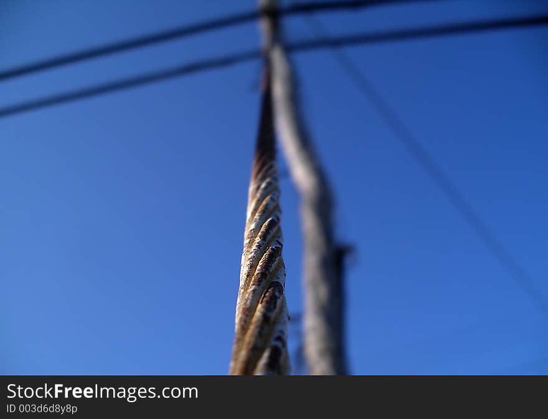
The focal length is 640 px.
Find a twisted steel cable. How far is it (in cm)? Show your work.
Pixel: (262, 264)
Opposite edges: (259, 373), (267, 64)
Apparent size = sqrt((267 - 259)^2 + (373 - 64)^2) = 309 px
Actual size: about 8.0 cm
Distance from the camera = focal length * actual size / apparent size = 640 * 8.0 / 309 = 16.6 cm
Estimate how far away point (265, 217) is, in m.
0.187
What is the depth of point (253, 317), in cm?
15.5
